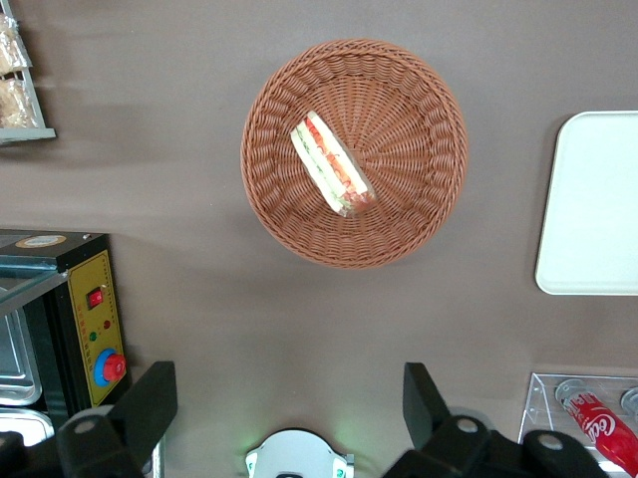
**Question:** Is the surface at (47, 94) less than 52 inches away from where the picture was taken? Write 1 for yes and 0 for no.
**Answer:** 1

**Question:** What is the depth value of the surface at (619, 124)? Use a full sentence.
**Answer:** The depth of the surface at (619, 124) is 20.4 inches.

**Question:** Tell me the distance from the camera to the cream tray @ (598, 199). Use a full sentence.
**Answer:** Relative to the camera, the cream tray @ (598, 199) sits at a depth of 21.6 inches.

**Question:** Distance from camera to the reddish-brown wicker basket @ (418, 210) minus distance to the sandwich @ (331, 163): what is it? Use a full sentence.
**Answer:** The distance from the camera to the reddish-brown wicker basket @ (418, 210) exceeds that to the sandwich @ (331, 163) by 3.3 inches.

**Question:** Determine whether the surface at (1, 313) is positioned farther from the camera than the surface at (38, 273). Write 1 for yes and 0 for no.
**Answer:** 0

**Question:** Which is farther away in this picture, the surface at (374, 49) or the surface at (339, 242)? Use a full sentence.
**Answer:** From the camera's viewpoint, the farther of the surface at (374, 49) and the surface at (339, 242) is the surface at (339, 242).

